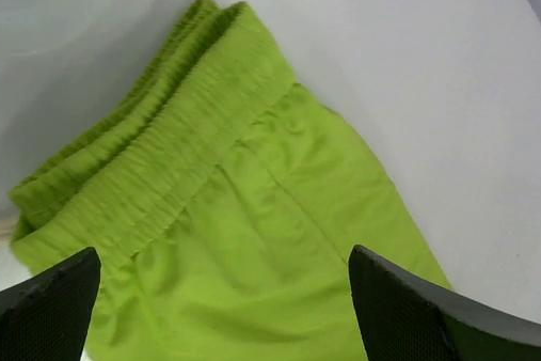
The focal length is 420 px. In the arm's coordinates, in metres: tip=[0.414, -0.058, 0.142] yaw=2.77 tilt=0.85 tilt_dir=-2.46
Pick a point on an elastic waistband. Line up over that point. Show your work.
Elastic waistband: pixel (118, 184)
Where the gripper would land: (138, 207)
Error right in the picture ≈ -0.010 m
Error up in the picture ≈ 0.014 m
Picture right, in the arm's axes = (cos(yaw), sin(yaw)) = (cos(2.77), sin(2.77)) = (-0.932, 0.363)
Picture up, in the arm's axes = (-sin(yaw), cos(yaw)) = (-0.363, -0.932)
Move = error right * picture right + error up * picture up = -0.010 * (-0.932, 0.363) + 0.014 * (-0.363, -0.932) = (0.004, -0.017) m
Target = tip + move = (0.414, -0.058) + (0.004, -0.017) = (0.418, -0.075) m
Length of the move = sqrt(0.004^2 + (-0.017)^2) = 0.017 m
Lined up before the move (within 0.02 m)? 0.017 < 0.02, so yes
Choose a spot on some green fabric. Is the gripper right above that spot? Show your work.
Green fabric: pixel (222, 194)
Where the gripper would land: (138, 207)
Error right in the picture ≈ 0.059 m
Error up in the picture ≈ 0.002 m
Picture right, in the arm's axes = (cos(yaw), sin(yaw)) = (cos(2.77), sin(2.77)) = (-0.932, 0.363)
Picture up, in the arm's axes = (-sin(yaw), cos(yaw)) = (-0.363, -0.932)
Move = error right * picture right + error up * picture up = 0.059 * (-0.932, 0.363) + 0.002 * (-0.363, -0.932) = (-0.056, 0.020) m
Target = tip + move = (0.414, -0.058) + (-0.056, 0.020) = (0.358, -0.038) m
Length of the move = sqrt((-0.056)^2 + 0.020^2) = 0.059 m
Lined up (within 0.02 m)? 0.059 >= 0.02, so no
